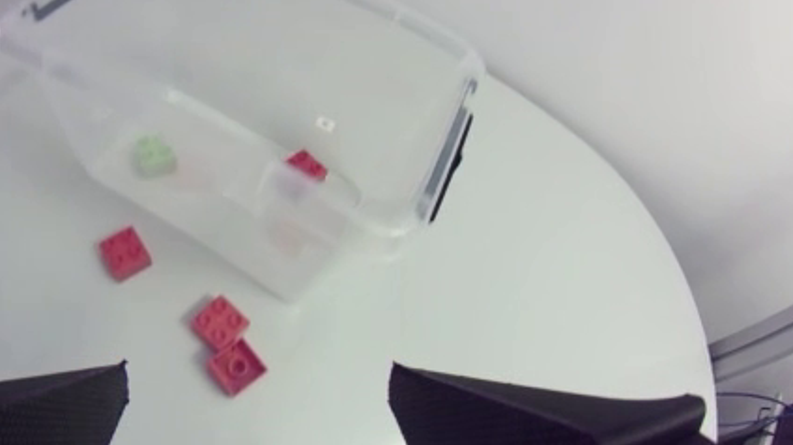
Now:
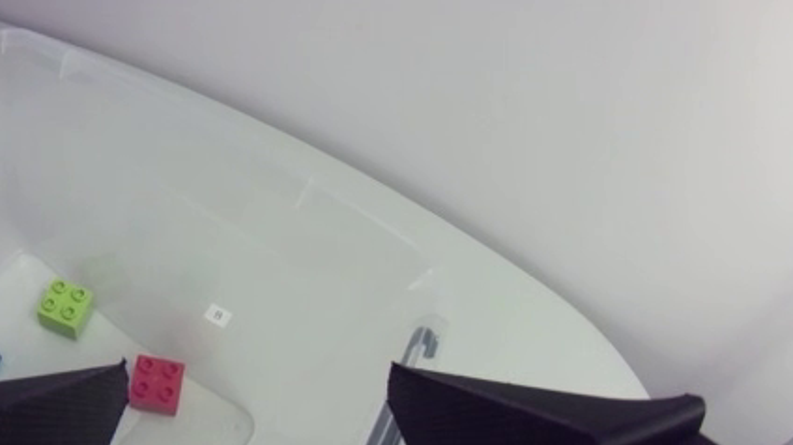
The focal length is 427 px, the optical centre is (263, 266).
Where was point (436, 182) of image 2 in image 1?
[475, 42]
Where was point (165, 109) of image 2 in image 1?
out of view
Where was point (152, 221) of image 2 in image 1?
[297, 44]
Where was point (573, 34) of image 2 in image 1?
out of view
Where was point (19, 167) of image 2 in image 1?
[175, 24]
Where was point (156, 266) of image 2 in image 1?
[296, 75]
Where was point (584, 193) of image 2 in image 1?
[594, 55]
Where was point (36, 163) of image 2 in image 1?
[194, 18]
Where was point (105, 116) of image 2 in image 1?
out of view
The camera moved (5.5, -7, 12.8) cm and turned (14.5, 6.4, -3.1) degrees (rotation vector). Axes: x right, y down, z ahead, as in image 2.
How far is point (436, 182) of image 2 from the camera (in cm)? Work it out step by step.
Match in image 1: (475, 42)
Lens distortion: too large to triangulate
Depth ≈ 46.9 cm
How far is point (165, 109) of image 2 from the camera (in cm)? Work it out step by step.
Match in image 1: out of view, so can't triangulate
Depth ≈ 17.6 cm
